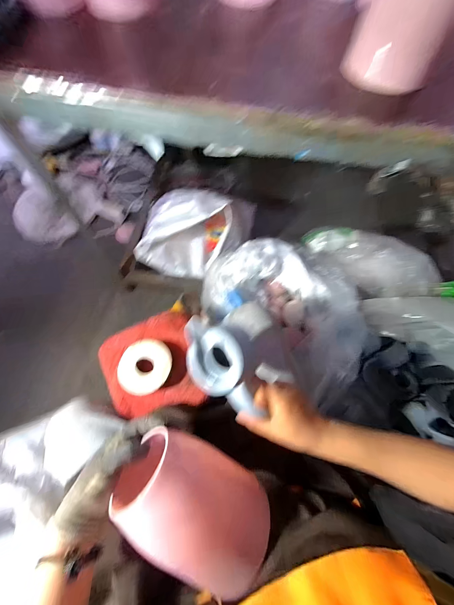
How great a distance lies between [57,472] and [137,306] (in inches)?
26.46

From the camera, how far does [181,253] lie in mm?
1017

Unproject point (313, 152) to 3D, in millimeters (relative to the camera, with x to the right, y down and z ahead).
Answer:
(144, -251, 410)

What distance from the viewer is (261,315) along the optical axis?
48.6cm

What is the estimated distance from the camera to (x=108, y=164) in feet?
4.25

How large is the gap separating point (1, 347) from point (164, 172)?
38.69 inches

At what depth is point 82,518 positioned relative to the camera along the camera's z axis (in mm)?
299

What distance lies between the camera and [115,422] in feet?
1.49

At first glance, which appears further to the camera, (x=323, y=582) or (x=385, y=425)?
(x=385, y=425)

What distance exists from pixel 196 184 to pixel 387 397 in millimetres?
1145

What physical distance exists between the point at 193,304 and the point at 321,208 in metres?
1.02

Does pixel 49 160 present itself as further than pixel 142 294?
Yes

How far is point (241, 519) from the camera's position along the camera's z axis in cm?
35.5

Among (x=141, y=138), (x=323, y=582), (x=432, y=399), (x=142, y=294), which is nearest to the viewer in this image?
(x=323, y=582)

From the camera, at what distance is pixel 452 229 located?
118.1 cm

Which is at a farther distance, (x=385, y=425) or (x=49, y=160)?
(x=49, y=160)

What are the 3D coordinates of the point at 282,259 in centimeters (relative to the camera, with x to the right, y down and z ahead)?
(16.0, -12.3, 70.4)

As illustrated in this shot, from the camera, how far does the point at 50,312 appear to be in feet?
3.64

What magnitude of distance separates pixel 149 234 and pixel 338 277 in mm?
631

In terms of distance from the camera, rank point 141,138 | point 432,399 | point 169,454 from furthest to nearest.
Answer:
point 432,399
point 141,138
point 169,454

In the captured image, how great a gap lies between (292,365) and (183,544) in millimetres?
318

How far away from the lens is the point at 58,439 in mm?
439

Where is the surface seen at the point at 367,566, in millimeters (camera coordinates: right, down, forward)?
(119, 225, 208)
